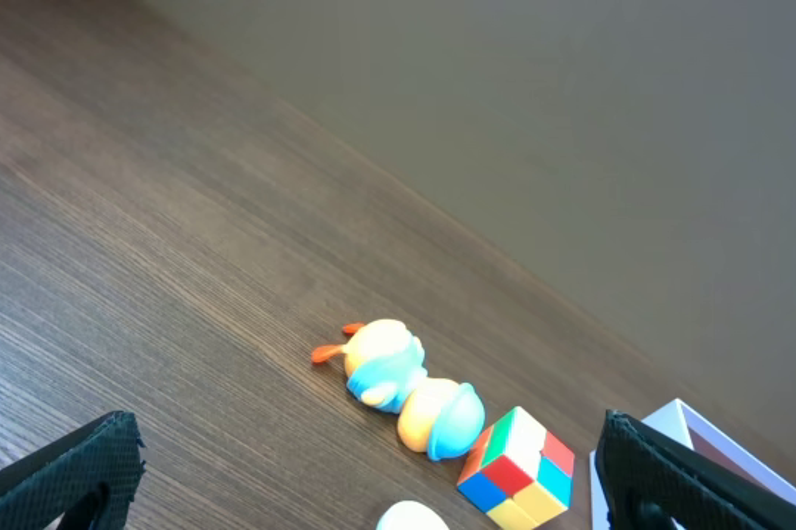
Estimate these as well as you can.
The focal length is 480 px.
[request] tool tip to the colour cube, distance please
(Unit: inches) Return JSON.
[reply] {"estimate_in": 9.2}
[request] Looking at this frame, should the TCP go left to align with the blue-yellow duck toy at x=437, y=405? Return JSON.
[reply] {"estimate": false}
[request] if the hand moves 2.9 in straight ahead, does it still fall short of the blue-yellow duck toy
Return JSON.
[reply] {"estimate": true}
